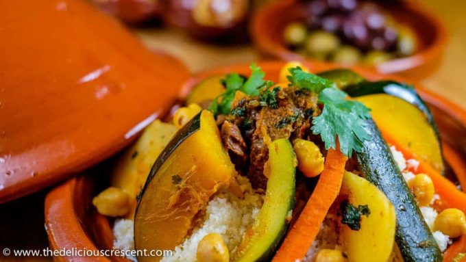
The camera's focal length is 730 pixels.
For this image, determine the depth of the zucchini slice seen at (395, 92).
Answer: 36.5 centimetres.
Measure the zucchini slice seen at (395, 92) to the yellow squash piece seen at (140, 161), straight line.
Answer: 13.1 centimetres.
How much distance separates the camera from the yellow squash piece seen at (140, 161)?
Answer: 36.2 centimetres.
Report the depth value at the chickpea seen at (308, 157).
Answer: 30.3 centimetres.
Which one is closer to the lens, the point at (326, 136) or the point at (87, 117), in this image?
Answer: The point at (326, 136).
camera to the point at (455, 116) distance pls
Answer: 38.7 centimetres.
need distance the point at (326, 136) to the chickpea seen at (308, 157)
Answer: 1.5 centimetres.
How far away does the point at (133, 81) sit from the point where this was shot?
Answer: 39.2 centimetres.
